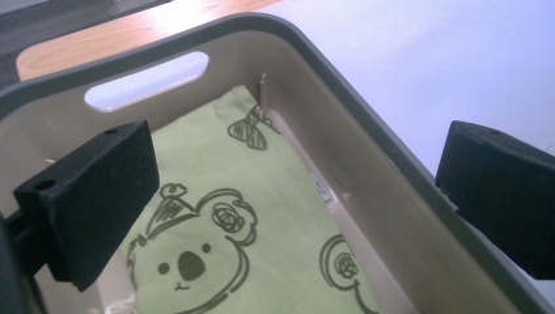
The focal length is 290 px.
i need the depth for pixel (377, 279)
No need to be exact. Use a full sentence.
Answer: From where the picture was taken, pixel (377, 279) is about 19 centimetres away.
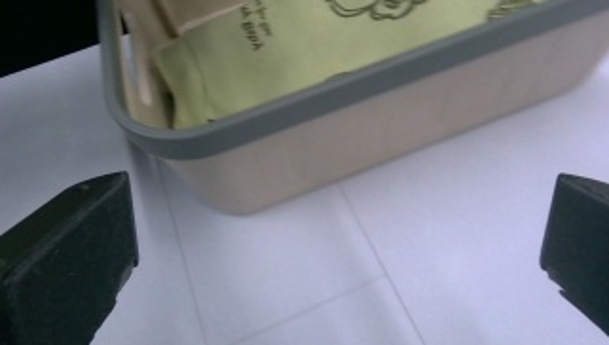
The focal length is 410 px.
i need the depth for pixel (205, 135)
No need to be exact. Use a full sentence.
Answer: From where the picture was taken, pixel (205, 135) is about 15 centimetres away.
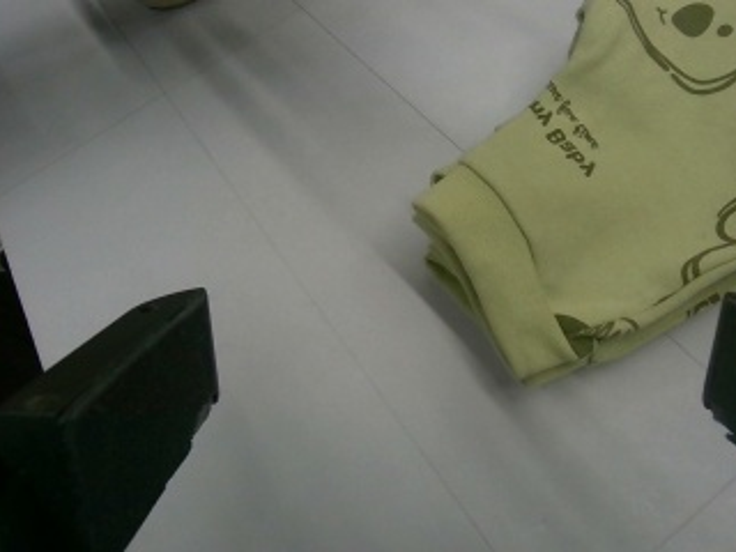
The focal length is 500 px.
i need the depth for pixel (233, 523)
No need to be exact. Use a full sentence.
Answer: From where the picture was taken, pixel (233, 523) is about 17 centimetres away.
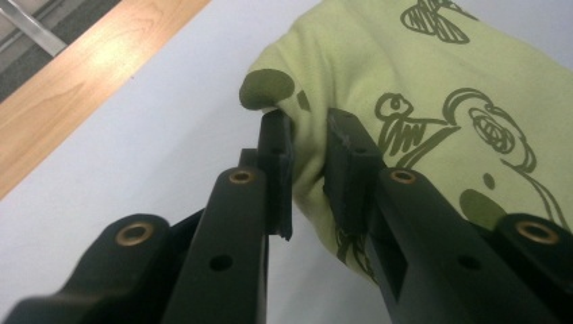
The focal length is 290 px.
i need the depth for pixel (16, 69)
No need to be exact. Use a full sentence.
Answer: From where the picture was taken, pixel (16, 69) is about 114 centimetres away.
